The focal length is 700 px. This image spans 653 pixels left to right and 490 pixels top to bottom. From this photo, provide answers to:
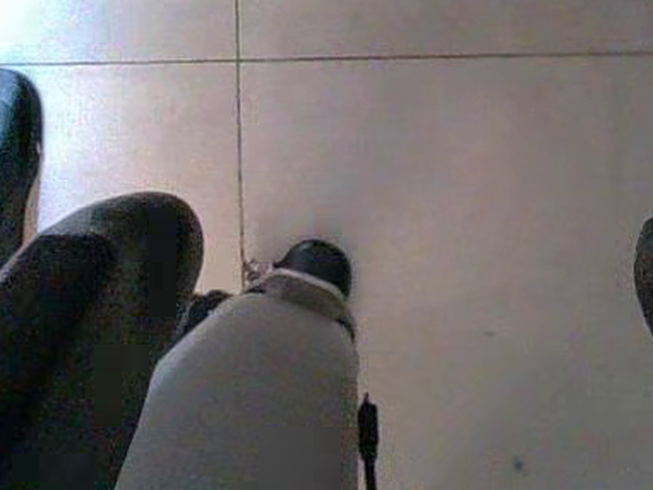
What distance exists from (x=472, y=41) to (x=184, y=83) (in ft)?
0.862

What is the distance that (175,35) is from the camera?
0.618m

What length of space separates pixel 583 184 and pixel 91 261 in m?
0.607

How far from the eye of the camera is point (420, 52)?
1.994ft

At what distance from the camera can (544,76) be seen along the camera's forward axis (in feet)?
1.995

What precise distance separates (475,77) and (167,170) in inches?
11.49

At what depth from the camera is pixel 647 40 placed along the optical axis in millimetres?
604

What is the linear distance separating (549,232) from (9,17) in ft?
1.727

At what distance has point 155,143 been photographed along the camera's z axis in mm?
633

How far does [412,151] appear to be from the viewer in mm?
621

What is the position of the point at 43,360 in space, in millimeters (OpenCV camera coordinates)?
(-25, 10, 65)

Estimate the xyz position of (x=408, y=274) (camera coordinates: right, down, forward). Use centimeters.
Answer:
(7.5, 2.7, 63.8)

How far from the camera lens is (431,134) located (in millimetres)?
618

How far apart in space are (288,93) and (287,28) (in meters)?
0.058

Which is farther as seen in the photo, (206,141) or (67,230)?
(206,141)

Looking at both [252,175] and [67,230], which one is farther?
[252,175]

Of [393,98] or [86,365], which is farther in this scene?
[393,98]

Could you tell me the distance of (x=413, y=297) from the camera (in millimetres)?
641

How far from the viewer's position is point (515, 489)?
2.190 ft

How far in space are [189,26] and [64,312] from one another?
1.941 feet

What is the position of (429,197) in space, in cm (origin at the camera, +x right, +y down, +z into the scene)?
(9.3, -4.3, 62.6)
